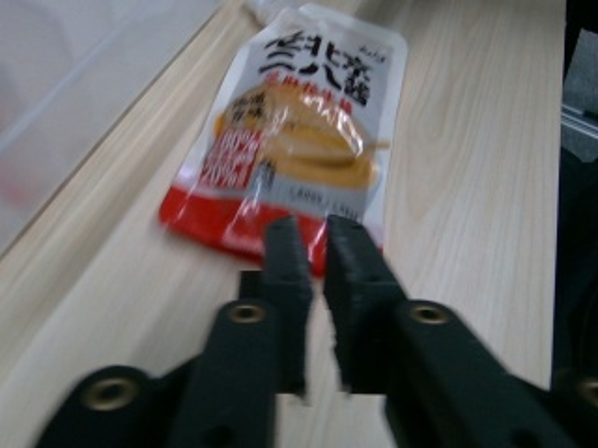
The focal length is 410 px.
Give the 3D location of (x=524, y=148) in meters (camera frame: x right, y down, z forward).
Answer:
(0.122, -0.041, 0.227)

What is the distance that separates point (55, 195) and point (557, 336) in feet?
0.859

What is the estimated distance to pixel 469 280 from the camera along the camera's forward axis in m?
0.182

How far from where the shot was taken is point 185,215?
6.40 inches

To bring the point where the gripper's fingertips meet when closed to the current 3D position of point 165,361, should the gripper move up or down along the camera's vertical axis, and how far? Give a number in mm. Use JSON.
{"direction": "down", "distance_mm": 42}

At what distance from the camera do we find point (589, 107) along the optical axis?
1.352 metres

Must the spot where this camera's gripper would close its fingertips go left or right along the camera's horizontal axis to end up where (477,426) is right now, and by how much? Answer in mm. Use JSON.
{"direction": "right", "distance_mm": 17}

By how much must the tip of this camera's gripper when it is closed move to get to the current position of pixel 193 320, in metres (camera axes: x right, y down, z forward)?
(-0.043, 0.029, 0.038)

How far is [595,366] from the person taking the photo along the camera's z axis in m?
0.219

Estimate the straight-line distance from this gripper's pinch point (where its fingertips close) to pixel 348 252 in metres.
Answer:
0.030

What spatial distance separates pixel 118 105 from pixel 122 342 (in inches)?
4.01

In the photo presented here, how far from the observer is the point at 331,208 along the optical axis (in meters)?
0.168

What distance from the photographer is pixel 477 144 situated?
0.223 meters

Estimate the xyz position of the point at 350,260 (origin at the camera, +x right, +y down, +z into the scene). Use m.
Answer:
(0.010, 0.007, 0.081)

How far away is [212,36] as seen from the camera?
8.91 inches

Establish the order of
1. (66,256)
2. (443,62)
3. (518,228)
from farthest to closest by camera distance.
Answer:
(443,62) → (518,228) → (66,256)

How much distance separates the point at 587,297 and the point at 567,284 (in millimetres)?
12

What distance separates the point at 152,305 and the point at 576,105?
5.160ft

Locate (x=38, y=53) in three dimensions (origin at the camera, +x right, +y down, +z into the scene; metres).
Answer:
(-0.133, -0.087, 0.198)

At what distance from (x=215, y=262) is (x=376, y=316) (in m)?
0.102

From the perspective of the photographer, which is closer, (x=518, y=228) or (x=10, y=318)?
(x=10, y=318)

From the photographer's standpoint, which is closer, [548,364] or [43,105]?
[43,105]

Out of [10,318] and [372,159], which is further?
[372,159]

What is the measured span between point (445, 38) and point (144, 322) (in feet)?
0.801

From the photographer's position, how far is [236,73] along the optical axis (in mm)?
212

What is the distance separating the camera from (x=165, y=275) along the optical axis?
6.22 inches

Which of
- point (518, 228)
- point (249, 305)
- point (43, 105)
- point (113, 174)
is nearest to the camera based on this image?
point (249, 305)
